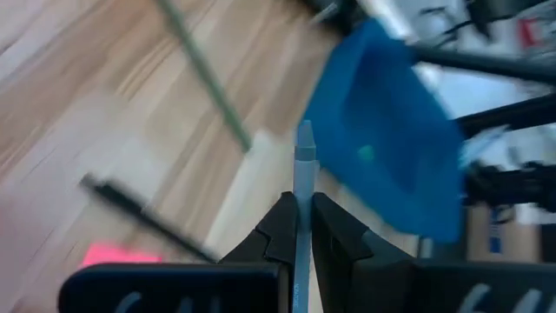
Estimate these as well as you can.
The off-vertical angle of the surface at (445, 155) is 10 deg.
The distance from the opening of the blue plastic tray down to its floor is 7 centimetres.
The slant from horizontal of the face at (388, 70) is 74 deg.
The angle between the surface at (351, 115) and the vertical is 87 deg.
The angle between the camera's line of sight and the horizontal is 51 deg.
